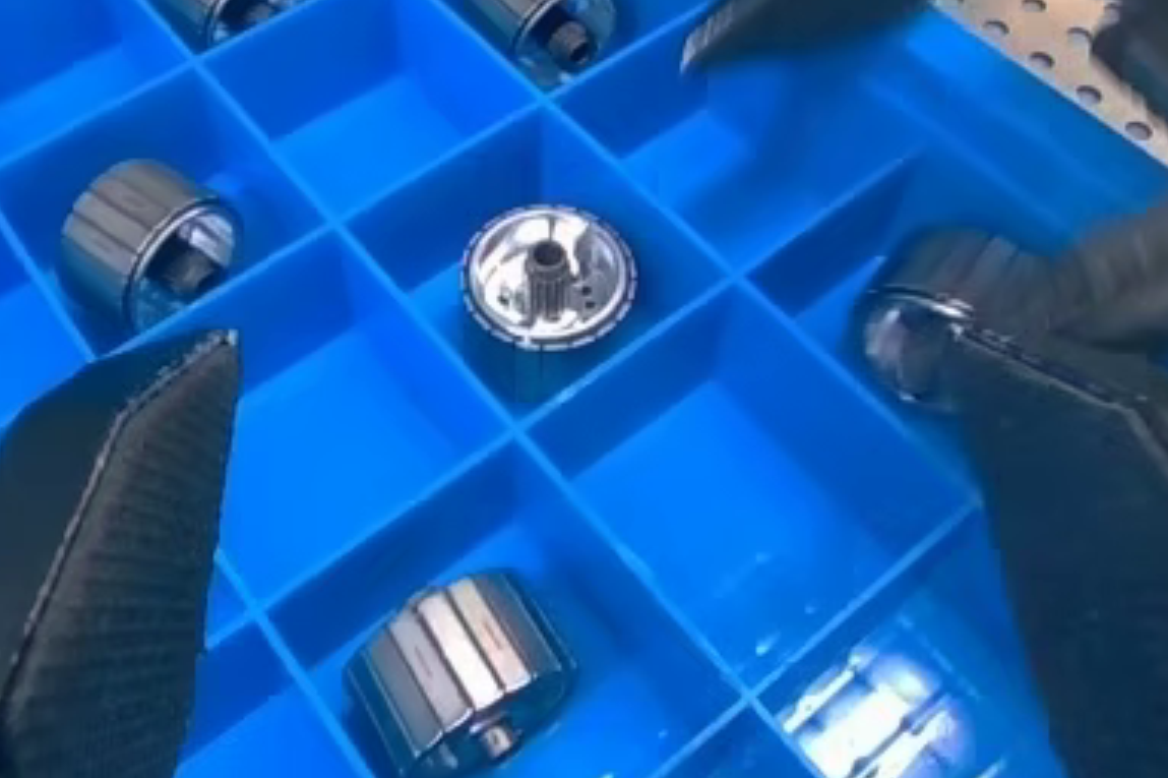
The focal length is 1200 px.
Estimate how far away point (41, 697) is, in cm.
6.2
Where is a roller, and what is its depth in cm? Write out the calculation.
Location: (550, 279)
Opposite edges: (479, 349), (604, 223)
Apparent size = √((604 − 479)² + (349 − 223)²) = 177 px
Actual size ≈ 3.5 cm
Depth = focal length × actual size / apparent size = 1200 × 3.5 / 177 = 23.7 cm
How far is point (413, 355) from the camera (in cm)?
22.3
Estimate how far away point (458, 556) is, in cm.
21.5
